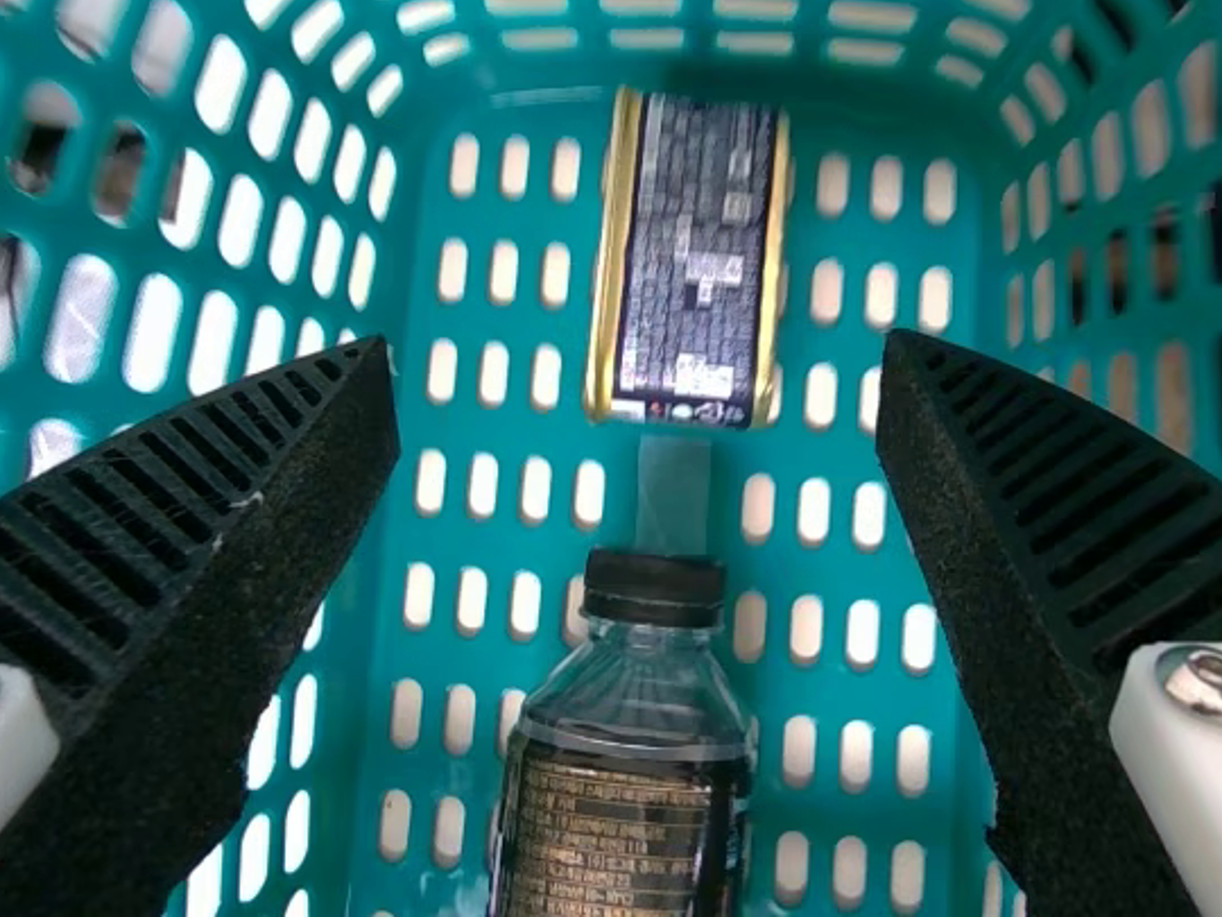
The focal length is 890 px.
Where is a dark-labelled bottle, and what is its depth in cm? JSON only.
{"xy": [621, 793], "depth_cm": 21.2}
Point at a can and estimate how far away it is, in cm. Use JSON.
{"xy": [693, 263], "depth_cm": 24.5}
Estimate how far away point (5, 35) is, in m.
0.16
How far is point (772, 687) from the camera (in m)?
0.28
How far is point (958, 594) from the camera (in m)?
0.10
